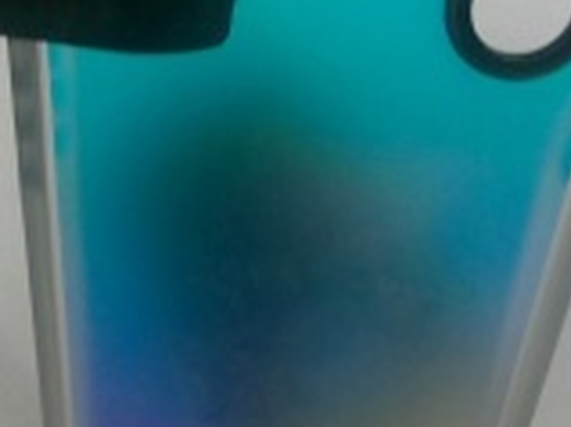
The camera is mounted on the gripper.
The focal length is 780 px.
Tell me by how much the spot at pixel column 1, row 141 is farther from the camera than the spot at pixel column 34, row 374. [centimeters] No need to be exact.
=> 7 centimetres
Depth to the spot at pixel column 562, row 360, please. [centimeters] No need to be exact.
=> 21 centimetres
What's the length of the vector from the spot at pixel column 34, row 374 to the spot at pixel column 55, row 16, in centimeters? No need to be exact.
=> 20 centimetres
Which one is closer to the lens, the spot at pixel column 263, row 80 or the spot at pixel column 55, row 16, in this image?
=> the spot at pixel column 55, row 16
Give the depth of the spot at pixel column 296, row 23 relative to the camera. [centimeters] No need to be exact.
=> 10 centimetres
